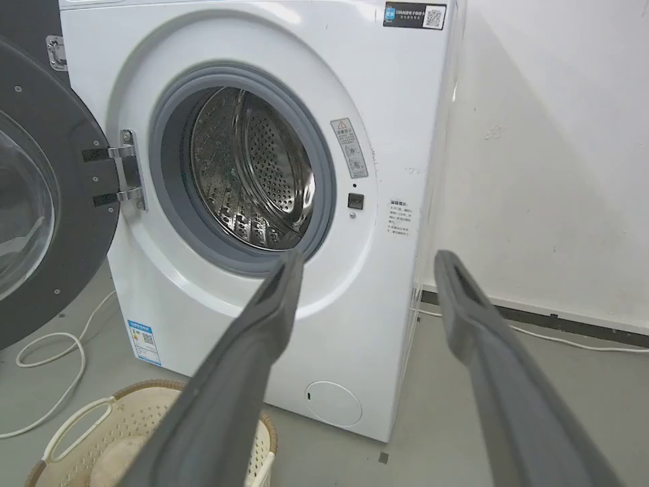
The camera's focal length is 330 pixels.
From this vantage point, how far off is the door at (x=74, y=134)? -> 516 mm
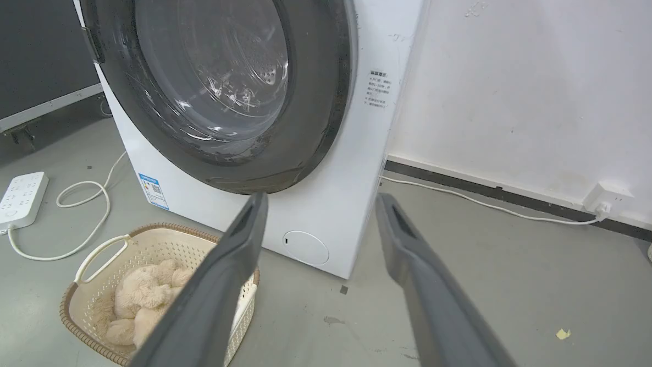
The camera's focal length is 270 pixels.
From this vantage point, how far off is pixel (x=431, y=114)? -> 870 mm
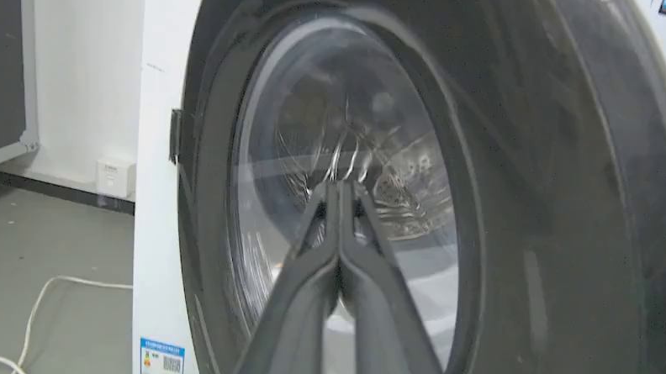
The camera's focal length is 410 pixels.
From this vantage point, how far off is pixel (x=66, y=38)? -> 1027 mm
